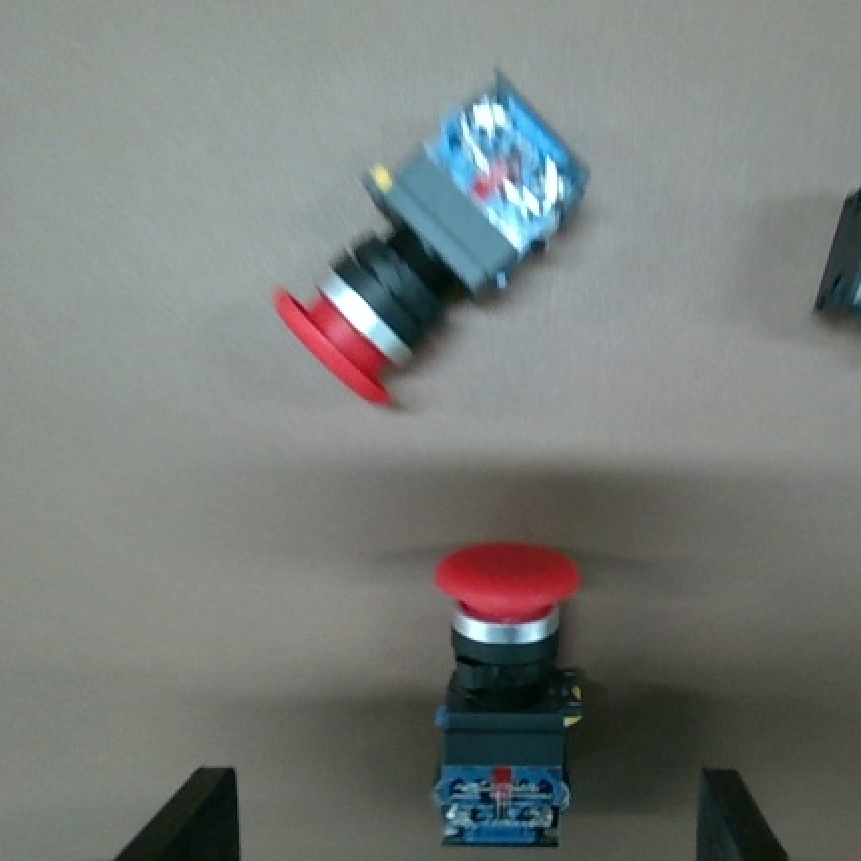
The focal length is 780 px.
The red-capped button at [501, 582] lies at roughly 0.20 meters from the camera.
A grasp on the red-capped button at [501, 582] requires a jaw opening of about 0.04 meters.
